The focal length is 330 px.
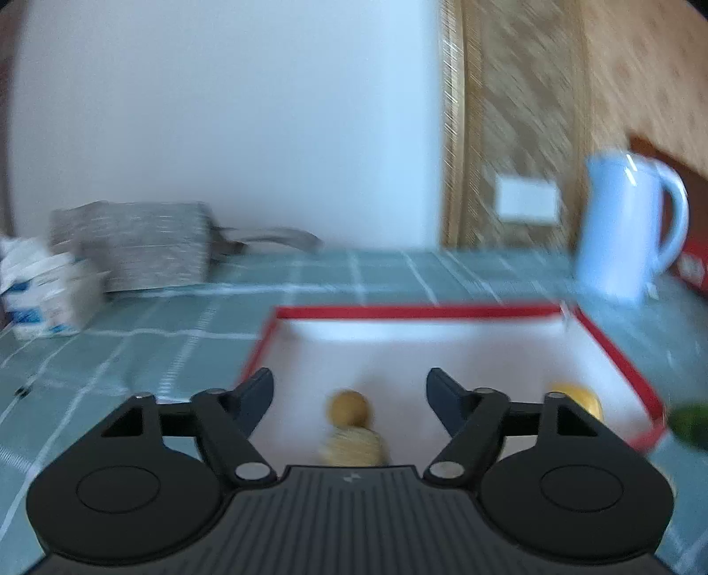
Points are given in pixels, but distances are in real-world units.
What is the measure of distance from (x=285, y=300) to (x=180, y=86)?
0.594 m

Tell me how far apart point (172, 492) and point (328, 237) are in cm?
71.9

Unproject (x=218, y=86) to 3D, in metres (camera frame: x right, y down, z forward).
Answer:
(-0.294, -0.460, 0.584)

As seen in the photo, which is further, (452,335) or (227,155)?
(227,155)

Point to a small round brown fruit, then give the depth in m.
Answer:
(348, 406), 0.206 m

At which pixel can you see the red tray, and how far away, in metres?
(411, 310), 0.317 metres

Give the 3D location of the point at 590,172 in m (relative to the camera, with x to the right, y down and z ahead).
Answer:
(0.411, -0.210, 0.431)

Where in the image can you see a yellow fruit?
[575,398]

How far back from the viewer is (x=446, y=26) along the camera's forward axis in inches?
19.29

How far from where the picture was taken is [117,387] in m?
0.235

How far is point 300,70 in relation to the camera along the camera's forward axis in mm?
592

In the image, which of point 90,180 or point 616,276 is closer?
point 616,276

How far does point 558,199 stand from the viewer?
66.3 centimetres

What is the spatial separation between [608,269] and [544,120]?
0.398 m

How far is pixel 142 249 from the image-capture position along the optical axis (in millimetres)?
408

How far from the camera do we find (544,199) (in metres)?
0.660

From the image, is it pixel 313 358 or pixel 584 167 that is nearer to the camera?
pixel 313 358

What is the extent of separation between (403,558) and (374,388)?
221 mm

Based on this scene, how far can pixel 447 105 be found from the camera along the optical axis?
560mm

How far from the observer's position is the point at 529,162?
0.625 meters

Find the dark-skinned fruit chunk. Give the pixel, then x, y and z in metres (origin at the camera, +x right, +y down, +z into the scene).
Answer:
[351, 447], at (0.000, 0.082, 0.164)
